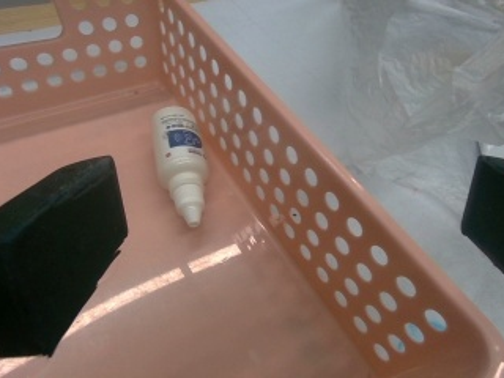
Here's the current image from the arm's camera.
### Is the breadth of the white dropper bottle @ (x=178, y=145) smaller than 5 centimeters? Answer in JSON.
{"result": true}

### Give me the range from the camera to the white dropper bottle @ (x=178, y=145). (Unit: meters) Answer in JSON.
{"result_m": 0.202}

